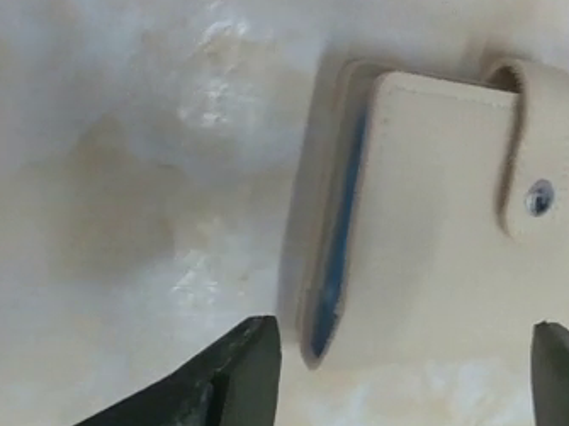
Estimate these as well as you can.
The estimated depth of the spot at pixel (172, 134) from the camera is 6 in.
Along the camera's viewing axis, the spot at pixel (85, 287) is 6 in out.
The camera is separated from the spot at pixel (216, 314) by 7 in.
